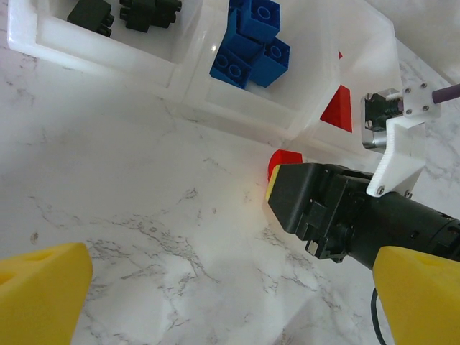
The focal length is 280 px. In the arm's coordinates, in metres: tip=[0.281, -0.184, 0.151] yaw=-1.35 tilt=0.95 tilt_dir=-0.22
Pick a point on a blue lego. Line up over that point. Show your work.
Blue lego: at (259, 25)
Where the gripper would land: (134, 258)
Error right in the image ≈ 0.069 m
Error up in the image ≈ 0.200 m
Image right, in the arm's axes = (cos(yaw), sin(yaw)) = (cos(-1.35), sin(-1.35)) = (0.219, -0.976)
Image up, in the arm's axes = (-sin(yaw), cos(yaw)) = (0.976, 0.219)
Move = error right · image right + error up · image up = 0.069 · (0.219, -0.976) + 0.200 · (0.976, 0.219) = (0.210, -0.024) m
Target = tip + move = (0.281, -0.184) + (0.210, -0.024) = (0.491, -0.208) m
Length of the move = √(0.210² + (-0.024)²) = 0.211 m
Lined up to begin with (within 0.02 m)? 0.211 ≥ 0.02, so no
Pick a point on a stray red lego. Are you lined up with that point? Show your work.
Stray red lego: at (282, 157)
Where the gripper would land: (134, 258)
Error right in the image ≈ 0.123 m
Error up in the image ≈ 0.097 m
Image right, in the arm's axes = (cos(yaw), sin(yaw)) = (cos(-1.35), sin(-1.35)) = (0.219, -0.976)
Image up, in the arm's axes = (-sin(yaw), cos(yaw)) = (0.976, 0.219)
Move = error right · image right + error up · image up = 0.123 · (0.219, -0.976) + 0.097 · (0.976, 0.219) = (0.122, -0.099) m
Target = tip + move = (0.281, -0.184) + (0.122, -0.099) = (0.403, -0.283) m
Length of the move = √(0.122² + (-0.099)²) = 0.157 m
Lined up (within 0.02 m)? 0.157 ≥ 0.02, so no
